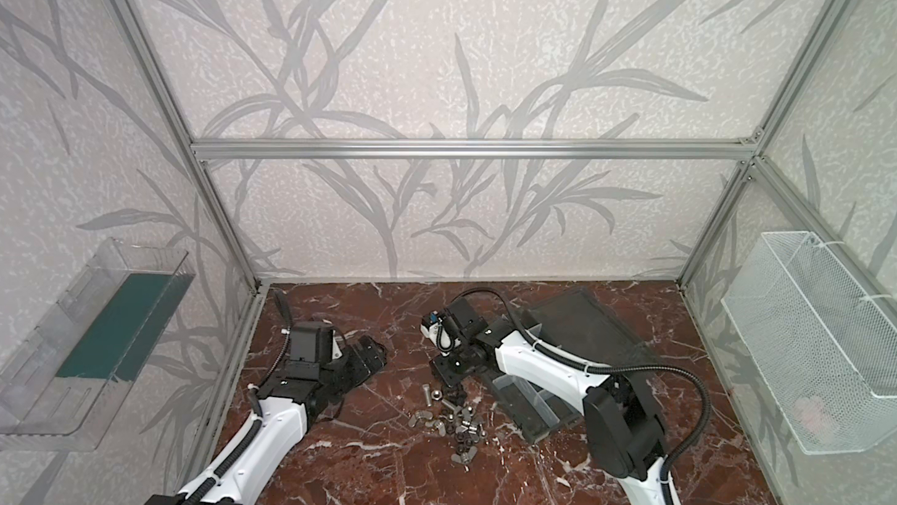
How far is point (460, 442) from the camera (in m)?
0.932
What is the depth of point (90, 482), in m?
0.727
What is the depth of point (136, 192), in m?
0.833
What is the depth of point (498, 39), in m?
0.831
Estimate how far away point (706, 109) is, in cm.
92.9
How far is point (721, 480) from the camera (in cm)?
89.8
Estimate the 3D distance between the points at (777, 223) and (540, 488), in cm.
73.4
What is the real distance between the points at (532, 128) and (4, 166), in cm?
86.6
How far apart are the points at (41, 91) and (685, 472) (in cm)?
124.3
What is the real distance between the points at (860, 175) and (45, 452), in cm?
133.7
